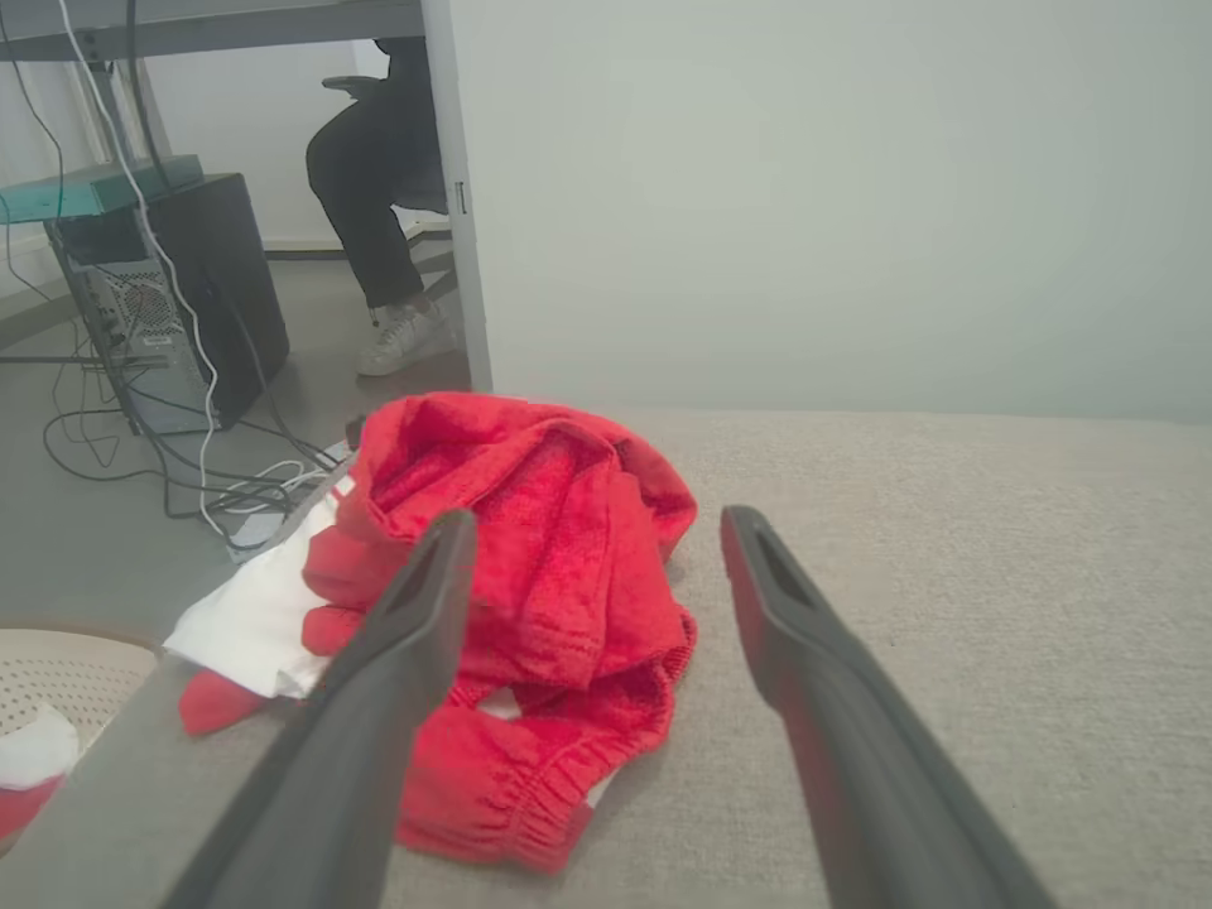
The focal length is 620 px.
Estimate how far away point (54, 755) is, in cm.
61.8
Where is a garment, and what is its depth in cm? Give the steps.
Location: (520, 570)
Edges: (460, 860), (530, 402)
Size in pixels = sqrt((530 - 460)**2 + (860 - 402)**2) = 463 px
Real size ~ 15.9 cm
Distance from the camera = focal length * real size / size in pixels = 620 * 15.9 / 463 = 21.3 cm
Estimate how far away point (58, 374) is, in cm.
162.9
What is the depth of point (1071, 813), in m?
0.20
